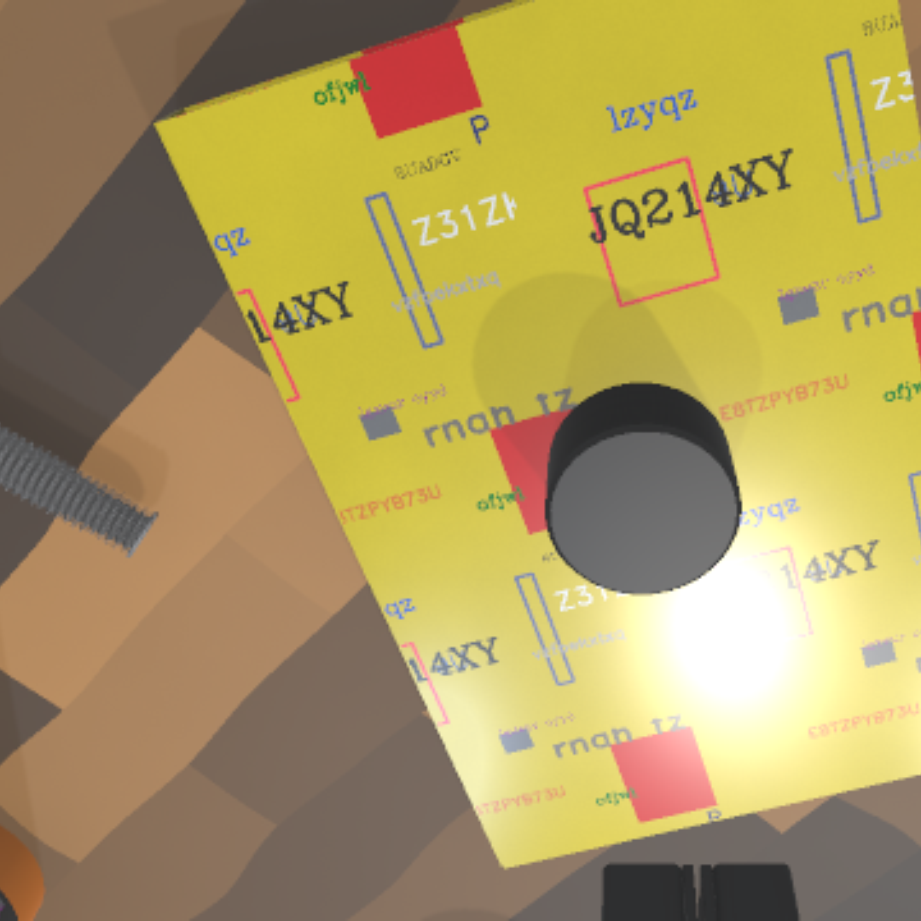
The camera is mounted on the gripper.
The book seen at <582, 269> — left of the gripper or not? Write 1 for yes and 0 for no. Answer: 1
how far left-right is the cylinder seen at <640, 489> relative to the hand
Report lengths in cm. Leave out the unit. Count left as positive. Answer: +0.4
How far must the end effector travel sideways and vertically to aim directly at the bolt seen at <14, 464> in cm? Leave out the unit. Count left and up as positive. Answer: (+13.6, +0.1)
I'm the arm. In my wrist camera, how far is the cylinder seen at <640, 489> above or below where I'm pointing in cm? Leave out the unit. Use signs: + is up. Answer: +0.6
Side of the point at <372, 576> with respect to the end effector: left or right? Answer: left
